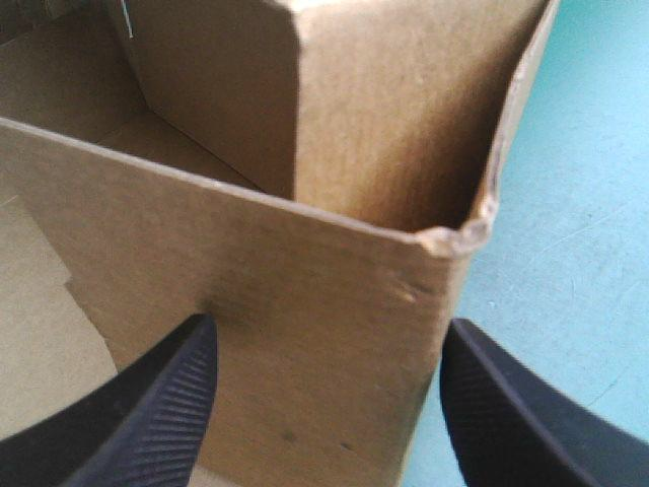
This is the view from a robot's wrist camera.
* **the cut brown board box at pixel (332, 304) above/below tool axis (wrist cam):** 0.8 inches up
